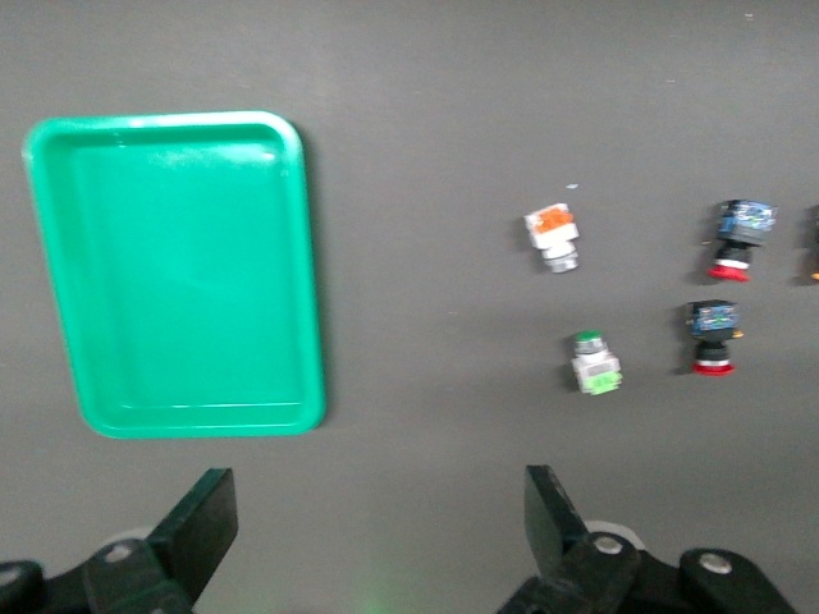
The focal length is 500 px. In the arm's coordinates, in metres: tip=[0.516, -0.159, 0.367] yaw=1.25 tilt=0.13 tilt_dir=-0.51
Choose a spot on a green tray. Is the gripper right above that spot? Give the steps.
Green tray: at (174, 223)
Where the gripper would land: (412, 297)
Gap right in the picture ≈ -0.244 m
Gap up in the picture ≈ 0.082 m
Picture right, in the arm's axes = (cos(yaw), sin(yaw)) = (cos(1.25), sin(1.25)) = (0.315, 0.949)
Picture up, in the arm's axes = (-sin(yaw), cos(yaw)) = (-0.949, 0.315)
Move = gap right · picture right + gap up · picture up = -0.244 · (0.315, 0.949) + 0.082 · (-0.949, 0.315) = (-0.155, -0.206) m
Goal = tip + move = (0.516, -0.159) + (-0.155, -0.206) = (0.361, -0.365) m
Length of the move = √((-0.155)² + (-0.206)²) = 0.258 m
Lined up (within 0.02 m)? 0.258 ≥ 0.02, so no
